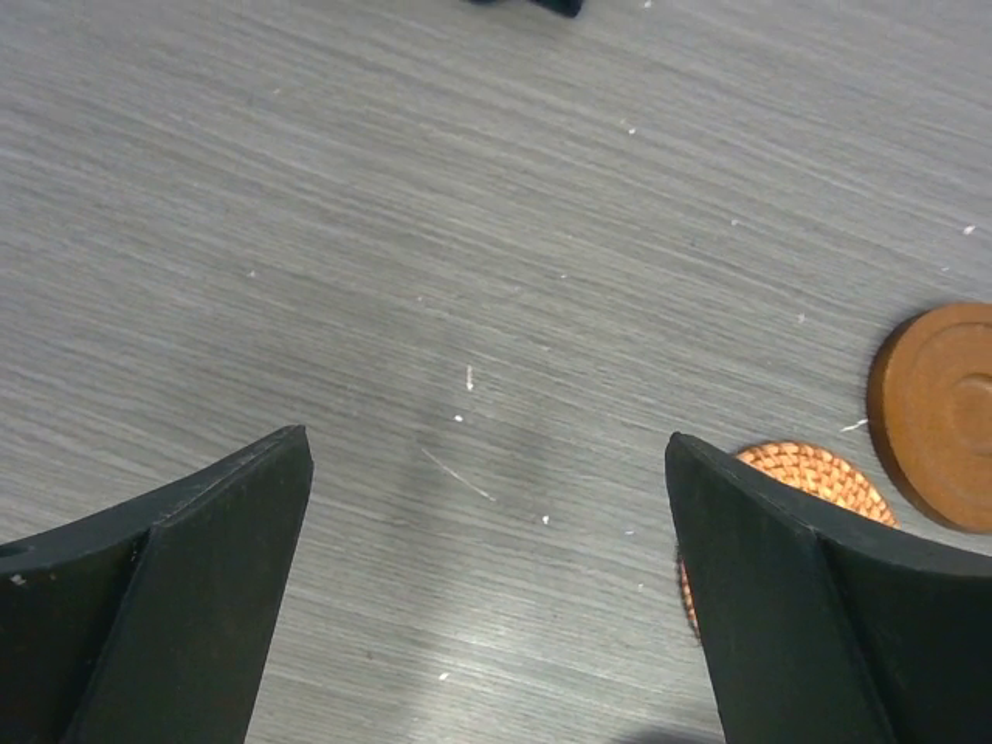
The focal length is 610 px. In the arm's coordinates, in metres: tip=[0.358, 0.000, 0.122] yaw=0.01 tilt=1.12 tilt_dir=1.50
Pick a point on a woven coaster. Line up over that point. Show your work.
Woven coaster: pixel (808, 468)
Going straight down, the gripper lands at: (449, 472)
Offset right in the image ≈ 0.158 m
Offset up in the image ≈ 0.004 m
Image right, in the arm's axes = (cos(yaw), sin(yaw)) = (cos(0.01), sin(0.01)) = (1.000, 0.010)
Image up, in the arm's axes = (-sin(yaw), cos(yaw)) = (-0.010, 1.000)
Move = offset right · image right + offset up · image up = 0.158 · (1.000, 0.010) + 0.004 · (-0.010, 1.000) = (0.158, 0.006) m
Target = tip + move = (0.358, 0.000) + (0.158, 0.006) = (0.516, 0.006) m
Length of the move = √(0.158² + 0.006²) = 0.158 m
Lined up already (within 0.02 m)? 0.158 ≥ 0.02, so no
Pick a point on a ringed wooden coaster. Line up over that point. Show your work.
Ringed wooden coaster: pixel (932, 371)
Going straight down, the gripper lands at: (449, 472)
Offset right in the image ≈ 0.224 m
Offset up in the image ≈ 0.051 m
Image right, in the arm's axes = (cos(yaw), sin(yaw)) = (cos(0.01), sin(0.01)) = (1.000, 0.010)
Image up, in the arm's axes = (-sin(yaw), cos(yaw)) = (-0.010, 1.000)
Move = offset right · image right + offset up · image up = 0.224 · (1.000, 0.010) + 0.051 · (-0.010, 1.000) = (0.223, 0.053) m
Target = tip + move = (0.358, 0.000) + (0.223, 0.053) = (0.581, 0.053) m
Length of the move = √(0.223² + 0.053²) = 0.229 m
Lined up already (within 0.02 m)? 0.229 ≥ 0.02, so no
